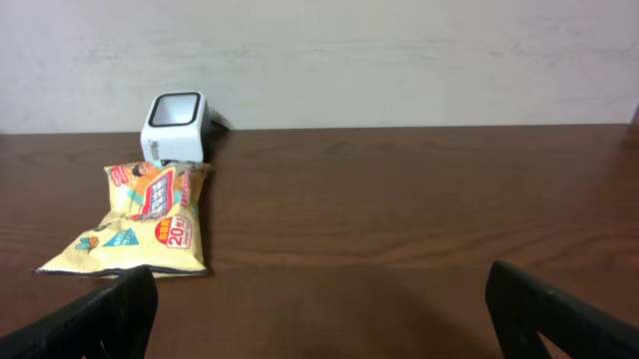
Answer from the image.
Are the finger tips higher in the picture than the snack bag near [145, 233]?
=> No.
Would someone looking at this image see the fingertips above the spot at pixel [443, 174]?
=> No.
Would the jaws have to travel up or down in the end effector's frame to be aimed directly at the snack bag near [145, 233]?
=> Down.
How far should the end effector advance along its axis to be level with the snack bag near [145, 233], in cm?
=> 17.8 cm.
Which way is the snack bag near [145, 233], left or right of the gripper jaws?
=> Left.
